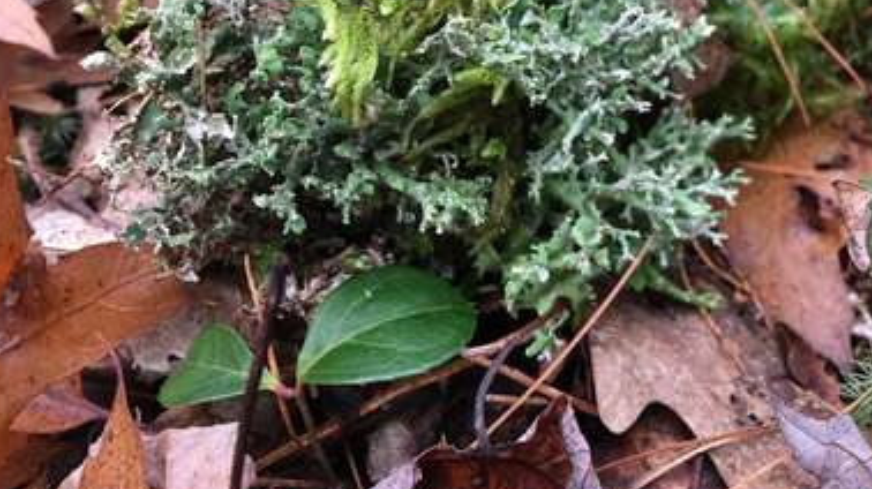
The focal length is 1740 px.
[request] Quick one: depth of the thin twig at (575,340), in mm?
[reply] 196mm, roughly.
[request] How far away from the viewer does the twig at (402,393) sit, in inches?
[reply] The camera is 7.7in from the twig at (402,393).
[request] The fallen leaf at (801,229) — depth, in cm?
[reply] That's 21.6cm.
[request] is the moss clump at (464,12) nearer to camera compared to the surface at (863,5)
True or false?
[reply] true
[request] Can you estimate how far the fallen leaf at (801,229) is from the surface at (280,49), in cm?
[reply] The distance is about 6.9cm.
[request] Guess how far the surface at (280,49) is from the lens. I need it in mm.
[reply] It's about 194mm away.
